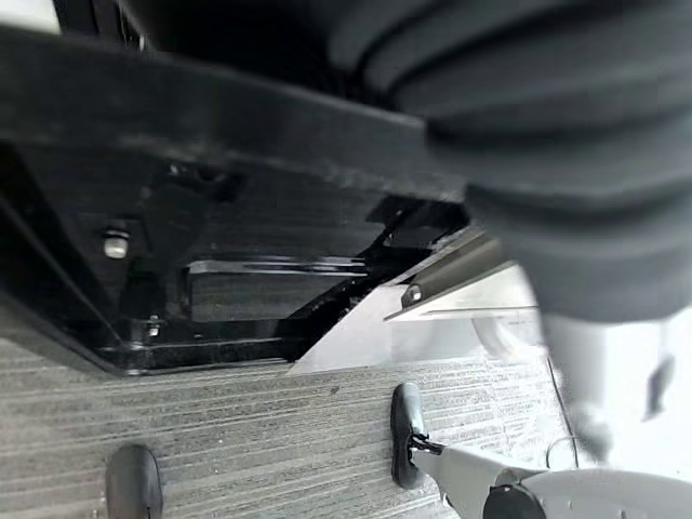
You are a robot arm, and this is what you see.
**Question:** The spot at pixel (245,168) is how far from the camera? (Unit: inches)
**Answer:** Estimated at 3.9 inches.

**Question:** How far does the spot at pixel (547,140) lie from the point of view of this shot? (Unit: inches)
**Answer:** The spot at pixel (547,140) sits about 3.3 inches away.

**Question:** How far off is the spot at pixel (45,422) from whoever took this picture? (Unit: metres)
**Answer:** Approximately 0.499 metres.

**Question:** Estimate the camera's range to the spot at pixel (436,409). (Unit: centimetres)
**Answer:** Close to 79.3 centimetres.

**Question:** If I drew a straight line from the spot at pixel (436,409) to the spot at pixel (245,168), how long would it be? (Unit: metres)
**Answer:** That's roughly 0.805 metres.

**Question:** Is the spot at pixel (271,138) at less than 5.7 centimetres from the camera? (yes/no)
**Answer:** No.

